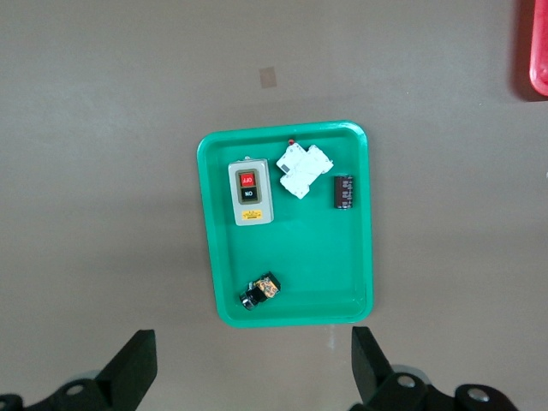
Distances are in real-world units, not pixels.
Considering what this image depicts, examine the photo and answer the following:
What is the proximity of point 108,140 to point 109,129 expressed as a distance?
18mm

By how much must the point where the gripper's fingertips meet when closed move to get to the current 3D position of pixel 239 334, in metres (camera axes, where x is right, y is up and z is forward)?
(-0.058, -0.168, 0.445)

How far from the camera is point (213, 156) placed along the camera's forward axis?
0.536 m

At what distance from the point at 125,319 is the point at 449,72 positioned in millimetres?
694

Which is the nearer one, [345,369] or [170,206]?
[170,206]

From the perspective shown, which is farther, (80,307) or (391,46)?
(80,307)

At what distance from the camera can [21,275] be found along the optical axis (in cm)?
61.4

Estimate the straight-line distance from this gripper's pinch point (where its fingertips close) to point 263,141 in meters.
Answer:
0.401

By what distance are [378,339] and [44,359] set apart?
645 millimetres

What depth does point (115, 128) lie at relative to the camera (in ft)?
1.792

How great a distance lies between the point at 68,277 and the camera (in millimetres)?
609

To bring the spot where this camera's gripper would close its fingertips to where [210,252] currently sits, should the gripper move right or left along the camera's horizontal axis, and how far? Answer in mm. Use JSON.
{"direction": "left", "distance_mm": 99}

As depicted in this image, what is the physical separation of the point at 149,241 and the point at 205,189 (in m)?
0.150

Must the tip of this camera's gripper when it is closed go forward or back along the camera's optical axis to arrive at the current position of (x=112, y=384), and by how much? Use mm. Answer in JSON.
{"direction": "back", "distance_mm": 51}

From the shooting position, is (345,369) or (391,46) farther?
(345,369)

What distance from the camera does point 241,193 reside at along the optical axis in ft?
1.644

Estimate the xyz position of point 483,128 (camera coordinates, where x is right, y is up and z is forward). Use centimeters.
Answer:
(32.0, 12.4, 50.9)

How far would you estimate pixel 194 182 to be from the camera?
0.556 meters

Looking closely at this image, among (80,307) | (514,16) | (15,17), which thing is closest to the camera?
(514,16)

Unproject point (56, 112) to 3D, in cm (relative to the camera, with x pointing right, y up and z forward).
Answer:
(-36.6, 16.1, 54.7)

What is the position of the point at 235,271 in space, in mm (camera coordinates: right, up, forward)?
(-73, -108, 581)

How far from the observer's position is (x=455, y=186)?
529 mm

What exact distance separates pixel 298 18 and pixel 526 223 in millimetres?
487

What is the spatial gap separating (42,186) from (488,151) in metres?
0.746

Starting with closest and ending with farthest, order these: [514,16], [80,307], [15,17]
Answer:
[514,16]
[15,17]
[80,307]

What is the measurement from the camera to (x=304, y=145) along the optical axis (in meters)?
0.528

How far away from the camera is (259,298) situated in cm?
56.0
